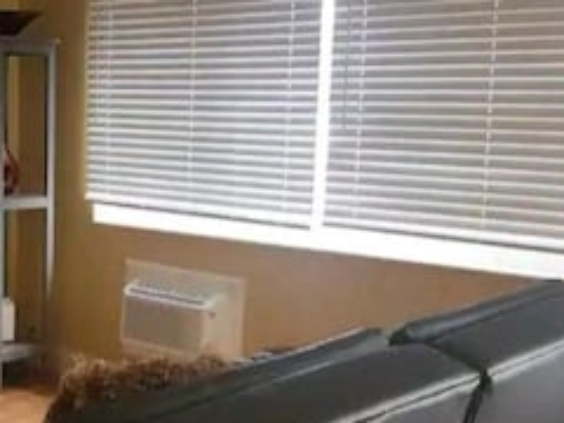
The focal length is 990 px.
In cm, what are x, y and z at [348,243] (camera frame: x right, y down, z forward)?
(24, 12, 375)

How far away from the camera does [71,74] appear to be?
4406 millimetres

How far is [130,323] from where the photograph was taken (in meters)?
4.18

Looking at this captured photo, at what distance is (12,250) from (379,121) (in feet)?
6.61

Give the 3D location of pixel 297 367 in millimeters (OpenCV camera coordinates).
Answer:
(22, 257, 1655)

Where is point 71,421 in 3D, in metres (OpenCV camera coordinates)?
(-0.28, 0.29, 1.32)

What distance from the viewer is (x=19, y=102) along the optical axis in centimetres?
460

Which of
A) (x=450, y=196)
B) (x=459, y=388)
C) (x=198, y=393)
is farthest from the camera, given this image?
(x=450, y=196)

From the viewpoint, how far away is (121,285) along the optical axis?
4.35 m

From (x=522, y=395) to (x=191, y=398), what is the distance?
902 millimetres

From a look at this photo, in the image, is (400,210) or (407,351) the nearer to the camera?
(407,351)

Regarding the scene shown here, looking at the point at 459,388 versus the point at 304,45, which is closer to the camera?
the point at 459,388

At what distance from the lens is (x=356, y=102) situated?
3658 mm

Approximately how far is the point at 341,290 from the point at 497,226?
2.04 ft

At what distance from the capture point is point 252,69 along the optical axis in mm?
3889

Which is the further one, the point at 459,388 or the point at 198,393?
the point at 459,388

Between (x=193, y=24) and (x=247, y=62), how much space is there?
32 cm

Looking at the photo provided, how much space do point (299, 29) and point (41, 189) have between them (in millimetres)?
1521

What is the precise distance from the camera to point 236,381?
1.53 m

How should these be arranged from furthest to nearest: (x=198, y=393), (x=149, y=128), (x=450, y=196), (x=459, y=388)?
1. (x=149, y=128)
2. (x=450, y=196)
3. (x=459, y=388)
4. (x=198, y=393)

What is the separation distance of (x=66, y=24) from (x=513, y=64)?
203 centimetres

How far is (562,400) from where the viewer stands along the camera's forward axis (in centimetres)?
234

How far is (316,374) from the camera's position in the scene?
5.25 ft
